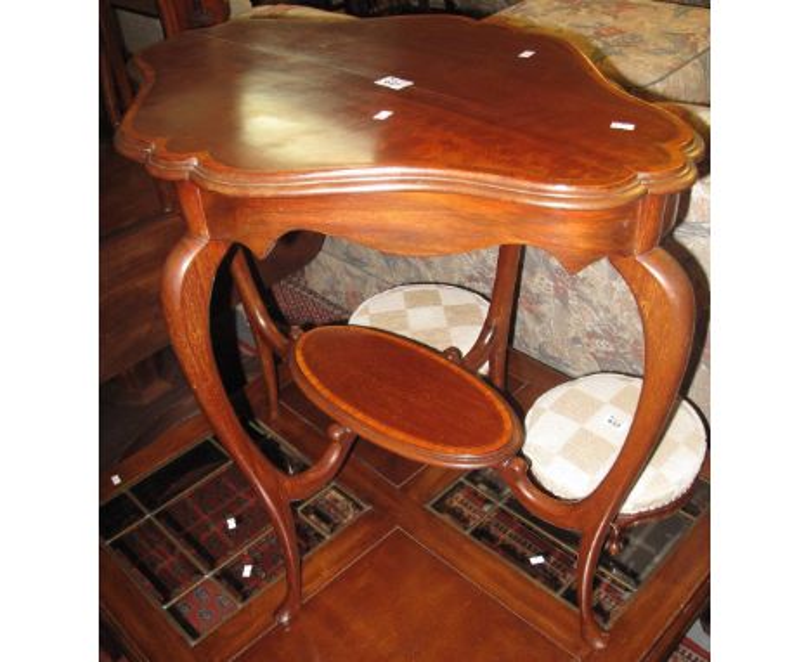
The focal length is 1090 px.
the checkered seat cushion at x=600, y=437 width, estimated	1 ft
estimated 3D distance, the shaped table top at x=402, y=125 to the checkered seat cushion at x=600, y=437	2 ft
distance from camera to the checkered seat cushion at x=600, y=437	6 ft
